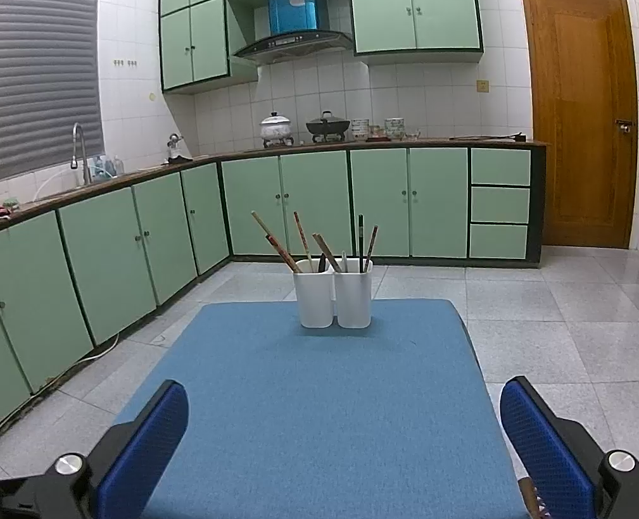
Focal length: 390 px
**Question:** Roughly how far is the spot at (584, 121) from the spot at (558, 212) in the actual scene in m? No need to be exact. Number only.
**Answer:** 0.7

**Question:** How far into the scene is the spot at (146, 80), counting from the camera in m? No need to be exact. Number only.
**Answer:** 2.5

**Question:** What's the camera depth reading for the spot at (558, 212) in m? No need to be exact. Number only.
**Answer:** 2.5

**Question:** Distance of the spot at (251, 109) relative to the spot at (193, 107) in m? No need to be exact. Number only.
**Answer:** 0.6

**Question:** Is the spot at (106, 163) out past 1 meter from the camera?
**Answer:** yes

**Question:** Tell me which of the spot at (584, 121) and the spot at (251, 109) is more distant from the lens.
**Answer:** spot at (251, 109)

**Question:** please estimate depth for the spot at (193, 107)
(Unit: m) No need to be exact. Number only.
**Answer:** 3.1

